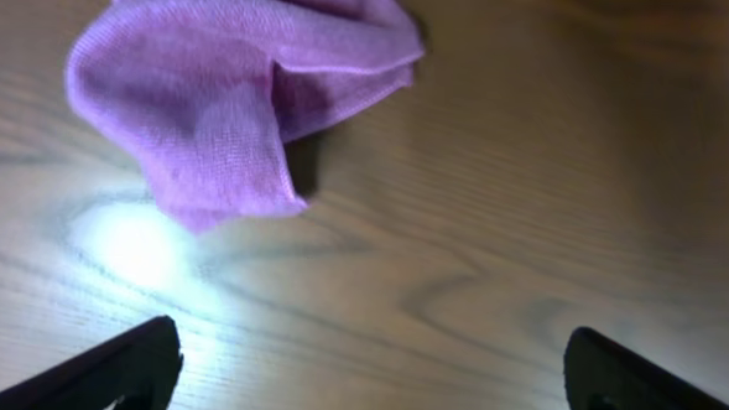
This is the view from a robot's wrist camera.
How far into the scene is the surface at (265, 212), counting from the camera (inches)?
10.0 in

how far apart the surface at (121, 76) and the surface at (280, 31)
Report lengths in inches.
3.5 in

distance camera the surface at (475, 187)
Report lengths in inches.
10.8 in

Estimate the distance between the camera and the surface at (121, 406). Report lengths in inches.
3.2 in

